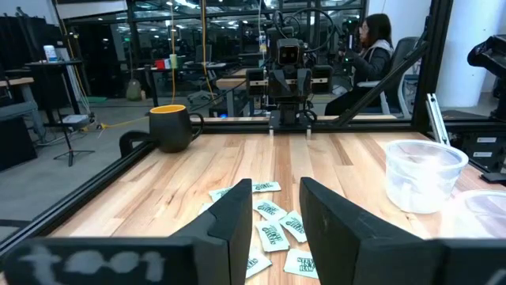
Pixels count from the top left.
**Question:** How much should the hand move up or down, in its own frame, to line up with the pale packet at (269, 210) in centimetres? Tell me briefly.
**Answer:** A correction of 17.9 cm down.

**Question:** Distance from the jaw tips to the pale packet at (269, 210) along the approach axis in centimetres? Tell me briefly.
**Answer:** Roughly 24.8 cm ahead of the tips.

